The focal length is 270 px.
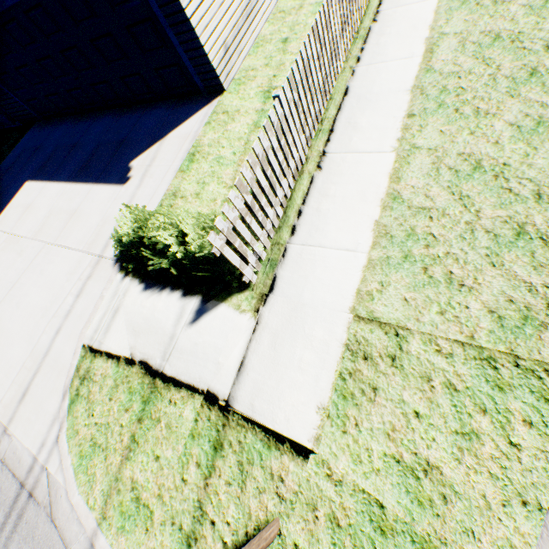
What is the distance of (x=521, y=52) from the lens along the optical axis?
4.09 meters

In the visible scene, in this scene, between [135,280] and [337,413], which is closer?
[337,413]

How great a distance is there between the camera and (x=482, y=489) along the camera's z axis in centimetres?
231

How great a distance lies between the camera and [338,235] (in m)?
3.88

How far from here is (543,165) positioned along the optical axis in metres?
3.28

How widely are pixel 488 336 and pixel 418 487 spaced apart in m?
1.57

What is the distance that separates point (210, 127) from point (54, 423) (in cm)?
651

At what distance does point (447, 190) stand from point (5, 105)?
1636 cm

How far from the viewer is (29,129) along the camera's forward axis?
11.4 metres

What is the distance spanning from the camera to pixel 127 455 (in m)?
3.58

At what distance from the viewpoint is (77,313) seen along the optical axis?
5238mm

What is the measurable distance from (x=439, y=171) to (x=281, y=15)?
7360 millimetres

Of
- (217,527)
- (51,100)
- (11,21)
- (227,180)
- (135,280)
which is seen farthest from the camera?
(51,100)

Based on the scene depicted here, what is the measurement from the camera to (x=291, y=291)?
3.77m

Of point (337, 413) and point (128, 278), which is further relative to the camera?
point (128, 278)

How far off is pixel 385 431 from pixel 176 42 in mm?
8346

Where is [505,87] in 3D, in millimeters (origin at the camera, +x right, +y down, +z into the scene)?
(3308, -2670, 3928)

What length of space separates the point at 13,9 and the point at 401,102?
9.87 m

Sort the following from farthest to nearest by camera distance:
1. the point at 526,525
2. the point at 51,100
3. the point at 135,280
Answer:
the point at 51,100 > the point at 135,280 > the point at 526,525

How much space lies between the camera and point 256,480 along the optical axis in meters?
2.94

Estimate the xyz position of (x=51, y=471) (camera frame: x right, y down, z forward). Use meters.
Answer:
(-3.25, 2.86, 3.99)

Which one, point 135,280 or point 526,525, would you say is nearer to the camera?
point 526,525

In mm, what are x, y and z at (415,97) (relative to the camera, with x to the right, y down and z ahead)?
(2293, -2879, 4461)
